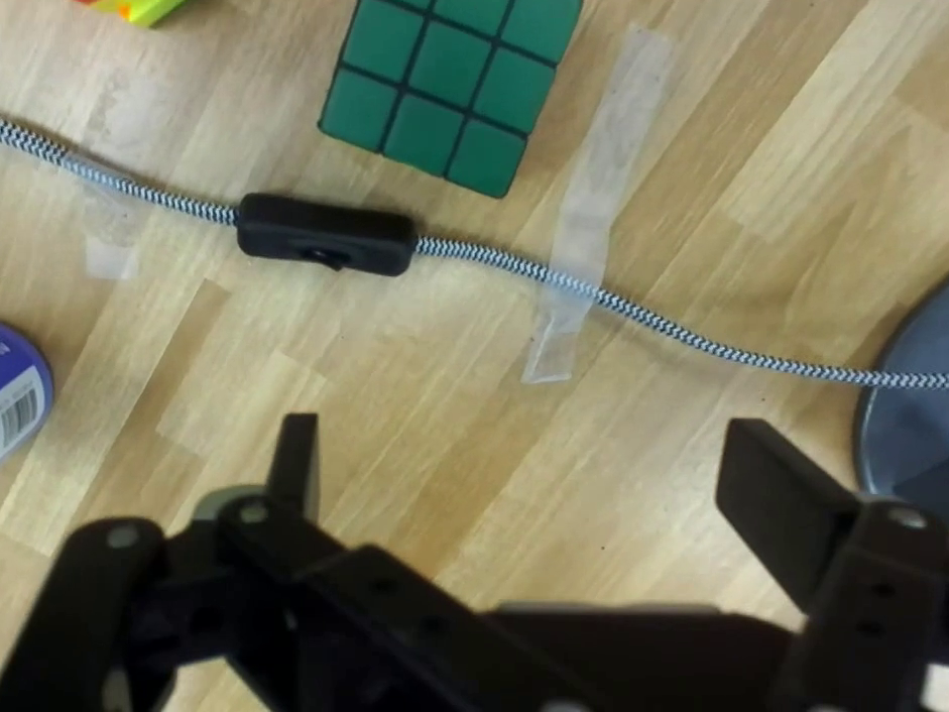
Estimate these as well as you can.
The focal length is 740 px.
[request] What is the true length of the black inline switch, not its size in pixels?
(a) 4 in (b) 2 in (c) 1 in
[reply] (b)
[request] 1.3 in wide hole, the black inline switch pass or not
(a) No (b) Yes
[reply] (b)
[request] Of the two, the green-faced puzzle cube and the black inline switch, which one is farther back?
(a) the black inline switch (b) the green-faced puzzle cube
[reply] (a)
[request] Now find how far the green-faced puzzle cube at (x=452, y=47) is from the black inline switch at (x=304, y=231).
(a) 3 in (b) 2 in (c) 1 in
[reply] (a)
